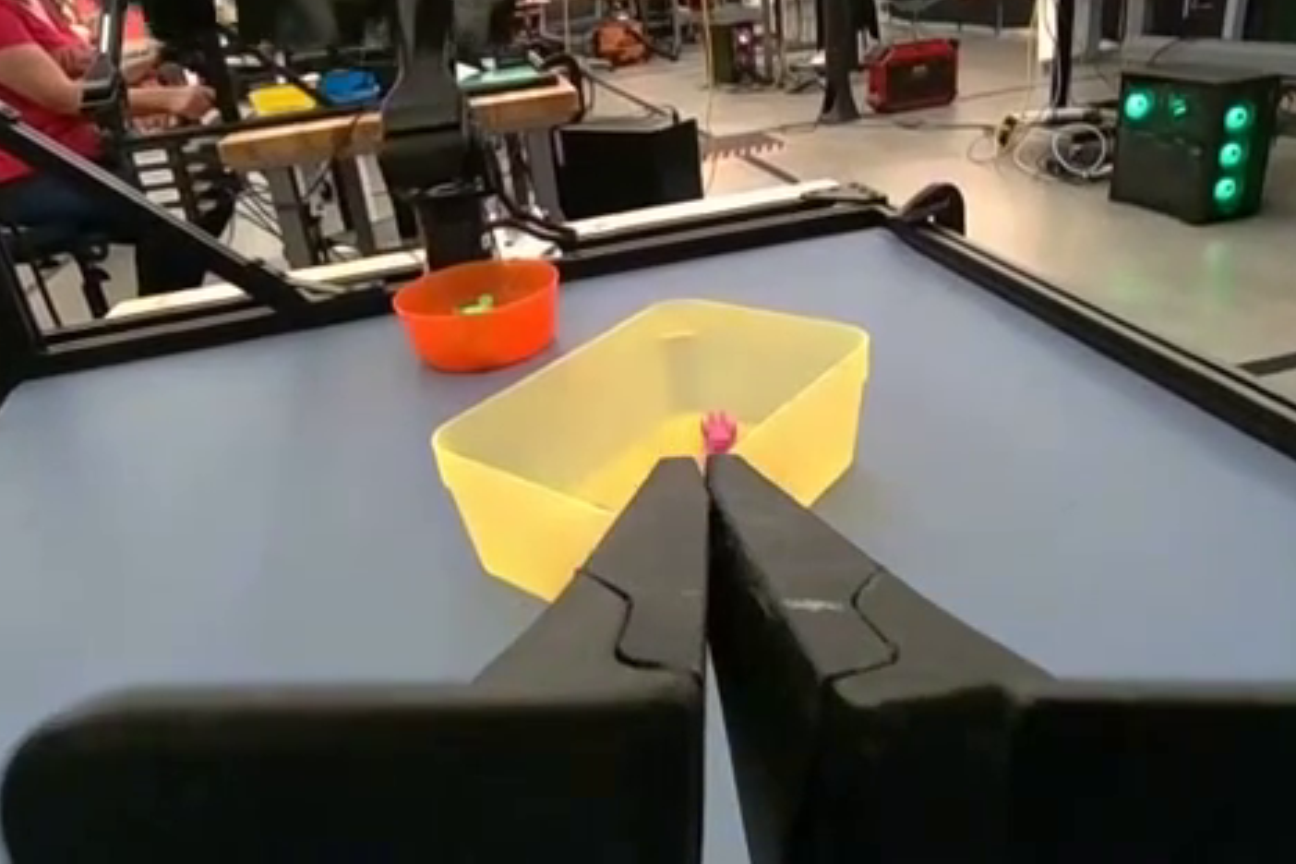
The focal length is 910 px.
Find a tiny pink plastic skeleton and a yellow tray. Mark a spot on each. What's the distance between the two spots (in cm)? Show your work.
Tiny pink plastic skeleton: pixel (715, 425), depth: about 47.7 cm
Yellow tray: pixel (549, 452), depth: about 44.8 cm
Offset across the image: about 8.6 cm
Depth offset = 47.7 - 44.8 = 2.9 cm
Total distance = sqrt(offset across the image^2 + depth offset^2) = sqrt(8.6^2 + 2.9^2) = 9.1 cm
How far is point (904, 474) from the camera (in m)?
0.433
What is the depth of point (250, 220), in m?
2.249
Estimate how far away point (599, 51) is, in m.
5.397
